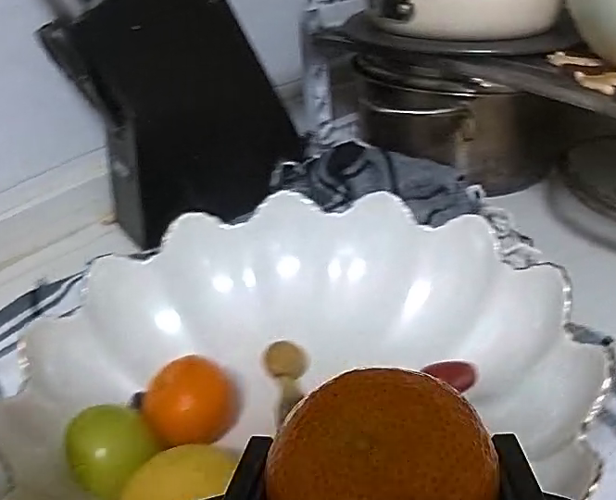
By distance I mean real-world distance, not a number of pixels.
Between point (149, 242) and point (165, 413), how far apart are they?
0.209 metres

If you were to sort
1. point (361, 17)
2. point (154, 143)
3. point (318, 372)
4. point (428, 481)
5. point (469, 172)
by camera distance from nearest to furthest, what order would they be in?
point (428, 481) → point (318, 372) → point (154, 143) → point (469, 172) → point (361, 17)

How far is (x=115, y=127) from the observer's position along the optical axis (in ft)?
1.380

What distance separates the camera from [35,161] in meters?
0.478

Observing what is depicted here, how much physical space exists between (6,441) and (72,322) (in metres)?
0.088

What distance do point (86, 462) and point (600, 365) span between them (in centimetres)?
22.9

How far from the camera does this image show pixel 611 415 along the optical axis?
0.822 ft

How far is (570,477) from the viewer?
0.182 meters

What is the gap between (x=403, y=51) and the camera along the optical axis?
1.396ft

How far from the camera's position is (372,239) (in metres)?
0.342

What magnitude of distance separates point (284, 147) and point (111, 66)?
0.168m

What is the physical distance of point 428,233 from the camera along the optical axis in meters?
0.329

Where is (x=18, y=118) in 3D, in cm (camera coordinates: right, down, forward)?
(-25.9, -12.0, 45.2)

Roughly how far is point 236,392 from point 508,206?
0.911ft

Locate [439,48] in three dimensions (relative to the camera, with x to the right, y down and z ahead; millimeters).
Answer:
(96, -154, 407)

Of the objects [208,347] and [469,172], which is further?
[469,172]

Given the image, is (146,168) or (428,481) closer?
(428,481)

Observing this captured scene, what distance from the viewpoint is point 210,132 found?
1.420ft

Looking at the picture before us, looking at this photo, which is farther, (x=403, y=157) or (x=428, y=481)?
(x=403, y=157)

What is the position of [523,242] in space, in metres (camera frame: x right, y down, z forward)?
(0.160, -0.007, 0.406)

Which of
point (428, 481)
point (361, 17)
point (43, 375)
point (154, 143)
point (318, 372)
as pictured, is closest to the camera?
point (428, 481)

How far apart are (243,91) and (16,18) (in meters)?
0.213

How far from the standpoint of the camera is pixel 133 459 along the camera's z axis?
236 millimetres
